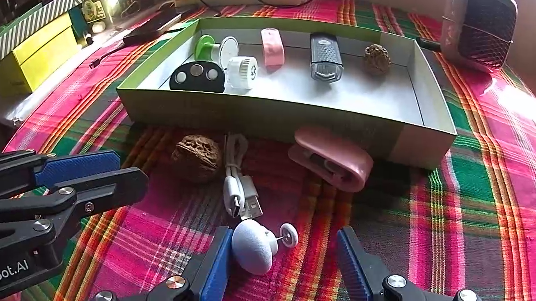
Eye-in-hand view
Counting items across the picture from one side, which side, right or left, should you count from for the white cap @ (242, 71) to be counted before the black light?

Left

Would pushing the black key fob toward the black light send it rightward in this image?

Yes

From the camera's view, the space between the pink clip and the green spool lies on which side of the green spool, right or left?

Right

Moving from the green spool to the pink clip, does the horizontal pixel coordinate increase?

Yes

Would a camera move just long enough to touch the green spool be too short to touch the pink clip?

No

